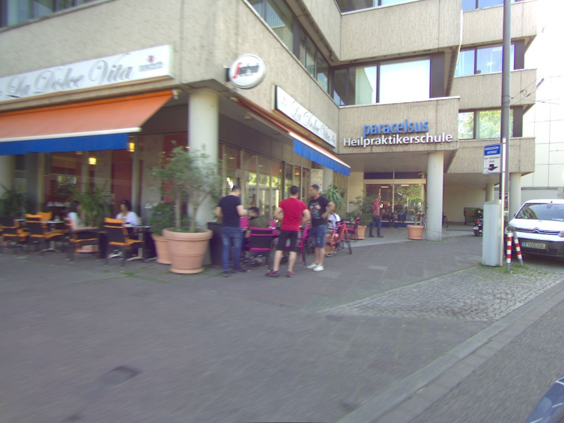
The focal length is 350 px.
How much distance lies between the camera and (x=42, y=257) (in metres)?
7.53

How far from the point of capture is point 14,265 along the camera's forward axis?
21.8 feet

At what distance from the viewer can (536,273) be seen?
7.93 m

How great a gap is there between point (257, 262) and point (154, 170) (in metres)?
2.72

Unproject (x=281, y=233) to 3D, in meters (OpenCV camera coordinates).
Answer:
(-0.01, 0.41, 6.88)

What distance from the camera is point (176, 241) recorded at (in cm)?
638

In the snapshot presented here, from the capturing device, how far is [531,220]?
9.91 metres

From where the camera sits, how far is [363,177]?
74.3ft

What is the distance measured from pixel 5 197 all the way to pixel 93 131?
16.2 ft

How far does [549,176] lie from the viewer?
32.0 meters

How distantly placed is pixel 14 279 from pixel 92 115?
138 inches

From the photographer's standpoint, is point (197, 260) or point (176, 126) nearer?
point (197, 260)

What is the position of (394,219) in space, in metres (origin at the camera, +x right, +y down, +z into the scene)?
(6.97, 0.49, 21.53)

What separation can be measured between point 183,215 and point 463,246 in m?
9.93

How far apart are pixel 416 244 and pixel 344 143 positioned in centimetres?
526

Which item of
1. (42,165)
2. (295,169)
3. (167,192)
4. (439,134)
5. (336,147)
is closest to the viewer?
(167,192)

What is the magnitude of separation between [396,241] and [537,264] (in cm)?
454

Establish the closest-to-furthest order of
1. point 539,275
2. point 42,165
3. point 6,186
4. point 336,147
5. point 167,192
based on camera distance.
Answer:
point 167,192 → point 539,275 → point 6,186 → point 42,165 → point 336,147

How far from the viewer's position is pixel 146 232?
7.90 meters

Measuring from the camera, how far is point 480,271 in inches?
314

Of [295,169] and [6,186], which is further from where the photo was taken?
[295,169]

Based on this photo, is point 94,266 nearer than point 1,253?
Yes

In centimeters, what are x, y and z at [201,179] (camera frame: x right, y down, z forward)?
(-160, -61, 698)
